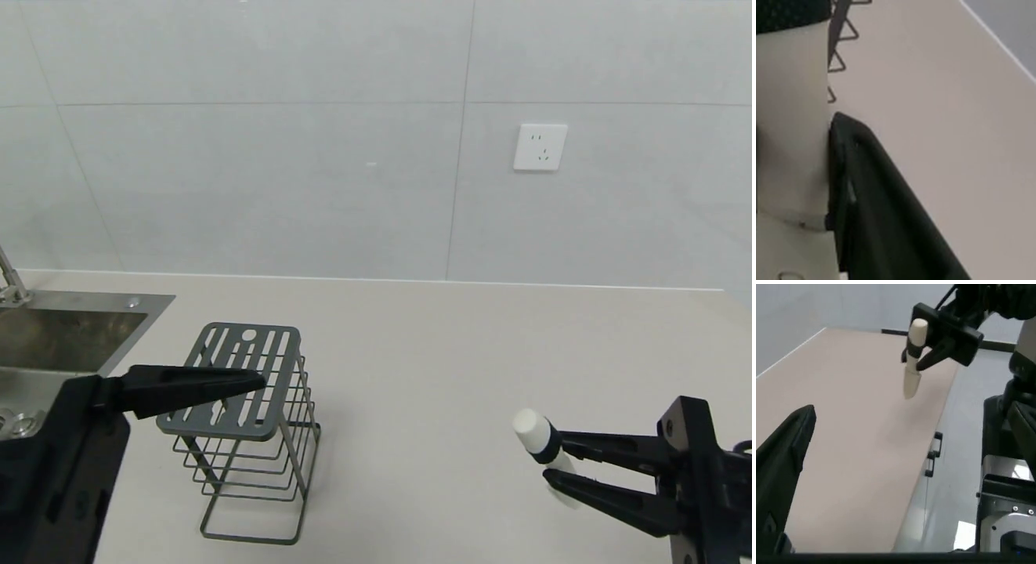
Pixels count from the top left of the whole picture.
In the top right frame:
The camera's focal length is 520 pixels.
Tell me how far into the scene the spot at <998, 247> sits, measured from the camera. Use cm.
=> Looks like 44.7 cm.
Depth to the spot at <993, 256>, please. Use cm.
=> About 43.8 cm.
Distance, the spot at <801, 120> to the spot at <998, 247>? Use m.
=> Roughly 0.360 m.
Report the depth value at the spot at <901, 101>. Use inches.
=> It's 20.9 in away.
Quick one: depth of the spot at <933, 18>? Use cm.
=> Maybe 66.2 cm.
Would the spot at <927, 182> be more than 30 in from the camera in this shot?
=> no
